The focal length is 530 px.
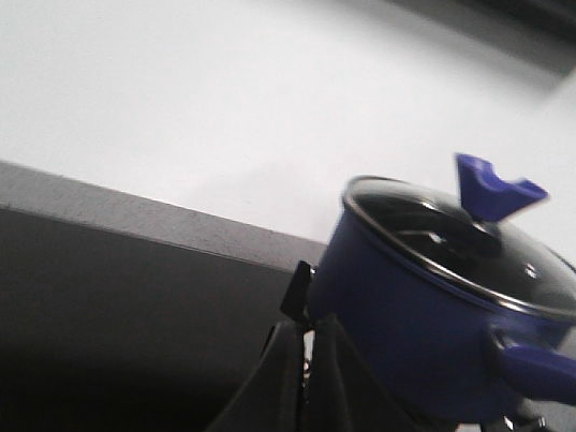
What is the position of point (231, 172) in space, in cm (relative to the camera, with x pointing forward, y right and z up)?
(58.0, -6.2, 4.8)

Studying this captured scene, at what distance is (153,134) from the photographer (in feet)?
1.805

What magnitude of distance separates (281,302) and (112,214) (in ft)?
0.615

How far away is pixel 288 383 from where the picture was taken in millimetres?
87

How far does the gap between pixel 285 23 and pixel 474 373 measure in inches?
14.79

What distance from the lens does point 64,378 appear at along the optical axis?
330mm

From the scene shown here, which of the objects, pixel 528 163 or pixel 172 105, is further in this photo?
pixel 528 163

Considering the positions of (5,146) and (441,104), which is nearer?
(5,146)

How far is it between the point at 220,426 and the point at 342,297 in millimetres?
251

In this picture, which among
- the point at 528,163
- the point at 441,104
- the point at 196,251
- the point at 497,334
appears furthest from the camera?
the point at 528,163

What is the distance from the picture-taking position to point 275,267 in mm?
541

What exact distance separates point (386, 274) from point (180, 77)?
0.333 metres

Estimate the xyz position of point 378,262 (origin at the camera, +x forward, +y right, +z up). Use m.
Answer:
(0.294, 0.050, -0.026)

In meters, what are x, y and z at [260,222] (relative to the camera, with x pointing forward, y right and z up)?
(0.614, -0.032, -0.007)

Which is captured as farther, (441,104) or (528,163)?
(528,163)

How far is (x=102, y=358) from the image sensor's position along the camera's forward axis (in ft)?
1.162

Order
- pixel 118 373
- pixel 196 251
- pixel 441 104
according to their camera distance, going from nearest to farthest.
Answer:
pixel 118 373, pixel 196 251, pixel 441 104

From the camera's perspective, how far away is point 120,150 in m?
0.553

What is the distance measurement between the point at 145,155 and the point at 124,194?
1.88 inches

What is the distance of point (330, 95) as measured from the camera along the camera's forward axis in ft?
1.825

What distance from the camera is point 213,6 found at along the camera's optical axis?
0.503 metres

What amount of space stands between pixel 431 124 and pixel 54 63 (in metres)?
0.390

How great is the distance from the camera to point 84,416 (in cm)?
31.0
